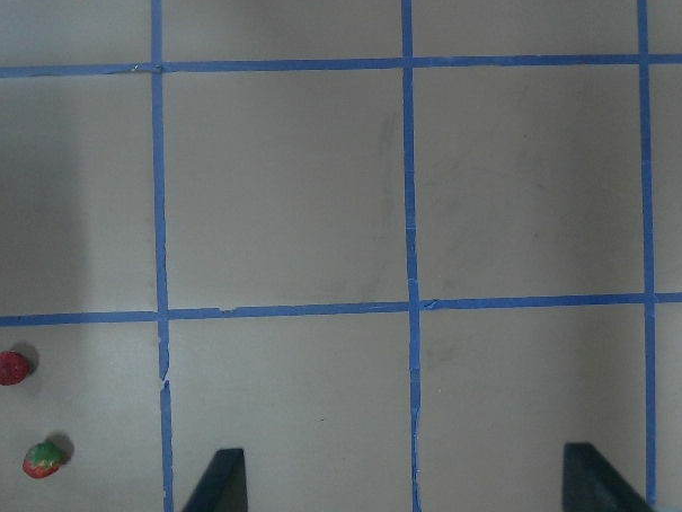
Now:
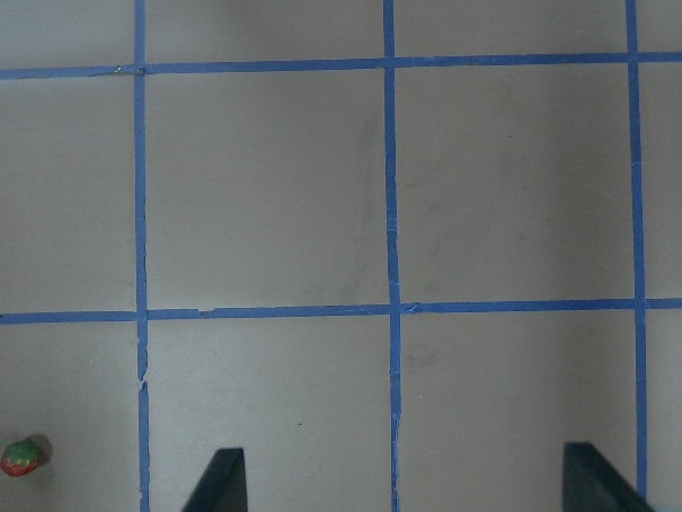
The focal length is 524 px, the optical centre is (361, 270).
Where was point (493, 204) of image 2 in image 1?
[509, 203]
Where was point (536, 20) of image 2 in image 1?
[550, 22]
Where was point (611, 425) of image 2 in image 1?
[622, 416]
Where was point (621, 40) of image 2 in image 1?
[633, 41]
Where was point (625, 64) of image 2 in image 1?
[636, 66]
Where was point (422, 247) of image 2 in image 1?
[440, 245]
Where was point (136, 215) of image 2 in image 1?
[156, 215]
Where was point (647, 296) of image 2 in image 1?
[656, 290]
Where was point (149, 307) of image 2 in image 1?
[170, 307]
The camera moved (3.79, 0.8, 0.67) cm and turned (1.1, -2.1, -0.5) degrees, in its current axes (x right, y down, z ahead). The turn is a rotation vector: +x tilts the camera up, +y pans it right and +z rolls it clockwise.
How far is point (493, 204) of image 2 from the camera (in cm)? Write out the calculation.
In image 1: (509, 203)
Lens distortion: small
With the camera's turn undone = (509, 203) rotated by (-1.1, 2.1, 0.5) degrees = (530, 214)
Parallax in x = 530 − 493 = 37 px
Pixels from centre = 530 − 361 = 169 px
Depth = (focal length × move right − pixels from centre × move ahead) / parallax = (524 × 3.79 − 169 × 0.67) / 37 = (1985.96 − 113.23) / 37 = 1872.73 / 37 = 50.6 cm
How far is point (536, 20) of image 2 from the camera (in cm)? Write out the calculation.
In image 1: (550, 22)
Lens distortion: small
With the camera's turn undone = (550, 22) rotated by (-1.1, 2.1, 0.5) degrees = (572, 33)
Parallax in x = 572 − 536 = 36 px
Pixels from centre = 572 − 361 = 211 px
Depth = (focal length × move right − pixels from centre × move ahead) / parallax = (524 × 3.79 − 211 × 0.67) / 36 = (1985.96 − 141.37) / 36 = 1844.59 / 36 = 51.2 cm
